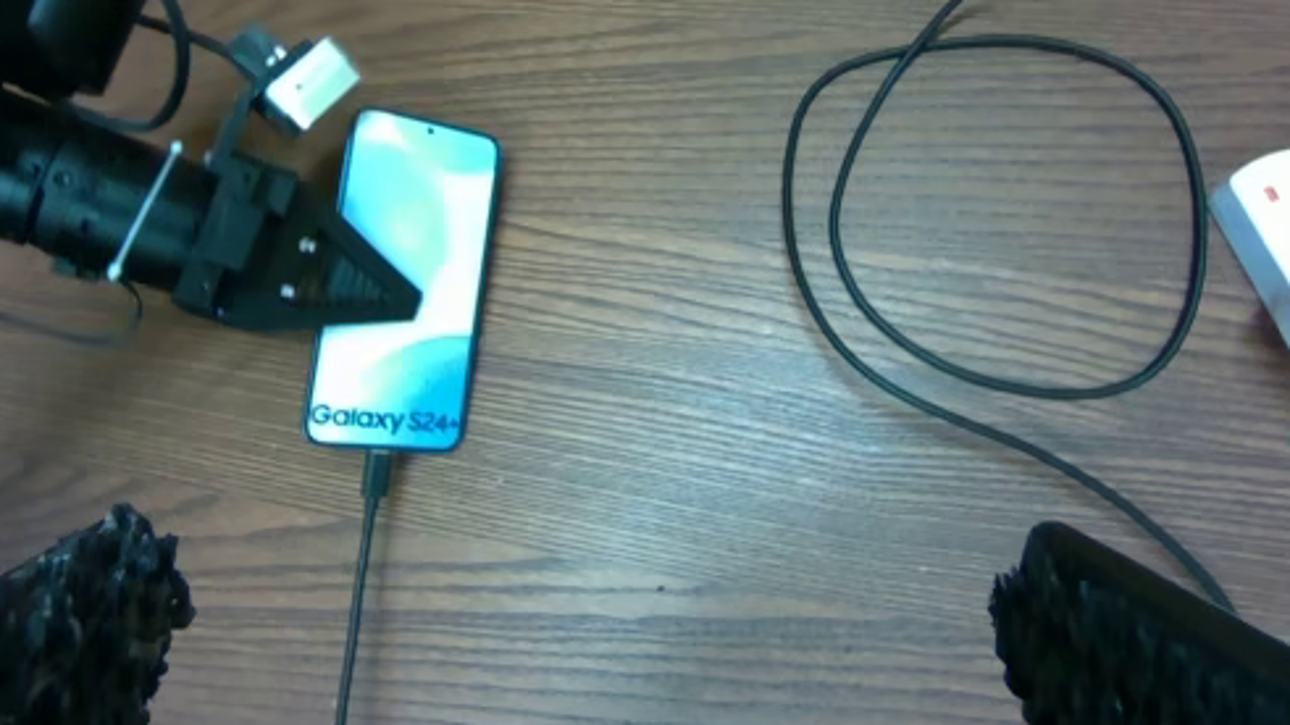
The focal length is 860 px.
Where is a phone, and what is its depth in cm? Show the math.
Location: (421, 166)
Edges: (380, 447), (427, 122)
Size in pixels = √((427 - 380)² + (447 - 122)²) = 328 px
Physical size ≈ 16.7 cm
Distance from the camera = focal length × physical size / size in pixels = 860 × 16.7 / 328 = 43.8 cm
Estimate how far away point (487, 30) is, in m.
0.49
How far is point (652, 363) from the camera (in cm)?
41.7
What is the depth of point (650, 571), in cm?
38.9
